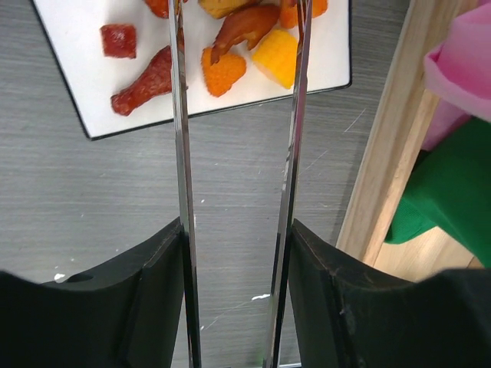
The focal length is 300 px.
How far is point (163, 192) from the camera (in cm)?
28.6
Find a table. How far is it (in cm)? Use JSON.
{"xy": [92, 199], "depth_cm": 27.5}
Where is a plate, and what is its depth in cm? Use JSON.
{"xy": [77, 61], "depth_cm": 20.5}
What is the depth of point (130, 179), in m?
0.273
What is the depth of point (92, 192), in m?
0.272
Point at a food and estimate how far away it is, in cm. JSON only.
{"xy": [224, 70], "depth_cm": 21.8}
